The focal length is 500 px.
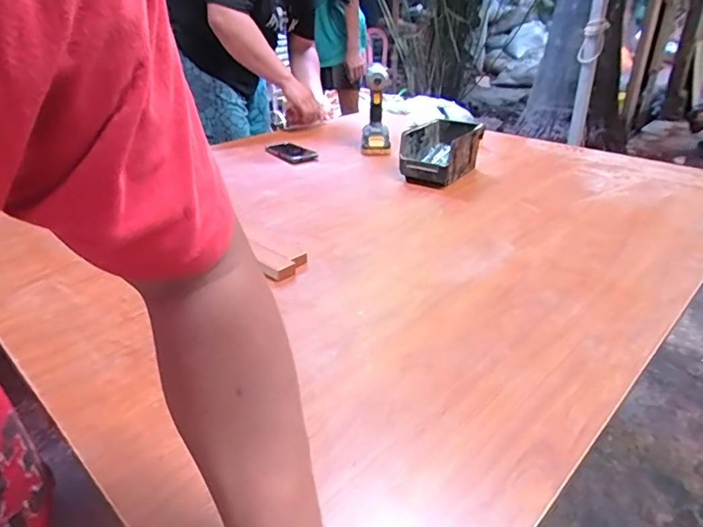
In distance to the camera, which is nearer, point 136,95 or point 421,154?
point 136,95

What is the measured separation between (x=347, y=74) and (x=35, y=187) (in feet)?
6.96

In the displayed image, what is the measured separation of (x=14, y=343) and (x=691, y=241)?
3.439 ft

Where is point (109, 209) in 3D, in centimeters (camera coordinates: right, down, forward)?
(-11.6, -2.6, 24.1)

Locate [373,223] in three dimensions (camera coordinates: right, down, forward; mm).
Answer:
(44, -80, 1003)

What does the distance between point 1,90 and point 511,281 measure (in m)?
0.71

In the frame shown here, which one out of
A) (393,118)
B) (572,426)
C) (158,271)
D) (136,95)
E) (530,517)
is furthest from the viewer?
(393,118)

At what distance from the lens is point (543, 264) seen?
32.03 inches

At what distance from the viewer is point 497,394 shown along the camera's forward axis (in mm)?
557

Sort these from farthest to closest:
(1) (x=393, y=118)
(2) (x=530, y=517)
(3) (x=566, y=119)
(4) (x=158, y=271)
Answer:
(3) (x=566, y=119), (1) (x=393, y=118), (2) (x=530, y=517), (4) (x=158, y=271)

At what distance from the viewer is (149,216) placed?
261mm

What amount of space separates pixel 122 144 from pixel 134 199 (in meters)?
0.03

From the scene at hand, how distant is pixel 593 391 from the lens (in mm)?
563

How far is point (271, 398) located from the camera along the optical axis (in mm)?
334

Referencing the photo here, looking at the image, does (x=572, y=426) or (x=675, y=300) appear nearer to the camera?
(x=572, y=426)

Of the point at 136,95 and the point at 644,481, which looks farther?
the point at 644,481

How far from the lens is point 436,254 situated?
0.86 m

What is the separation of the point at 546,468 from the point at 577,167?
914 mm

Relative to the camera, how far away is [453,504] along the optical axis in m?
0.44

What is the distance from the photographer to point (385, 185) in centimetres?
118.7

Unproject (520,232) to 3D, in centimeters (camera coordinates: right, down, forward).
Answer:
(31.0, -5.7, 92.2)

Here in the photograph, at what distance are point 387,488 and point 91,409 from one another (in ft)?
1.08

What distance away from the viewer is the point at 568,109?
98.56 inches
